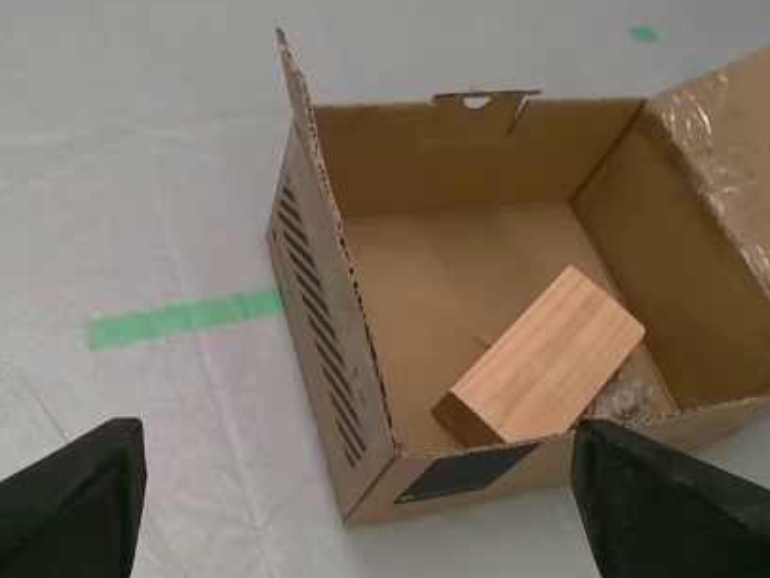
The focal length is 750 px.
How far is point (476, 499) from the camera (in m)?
0.40
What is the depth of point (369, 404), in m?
0.33
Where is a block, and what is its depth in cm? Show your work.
Position in the image: (531, 386)
Opposite edges: (502, 337), (581, 411)
Size in the image = √((581 - 502)² + (411 - 337)²) = 108 px
Real size ≈ 5.9 cm
Distance from the camera = focal length × real size / size in the image = 750 × 5.9 / 108 = 41.0 cm
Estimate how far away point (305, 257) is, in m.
0.40
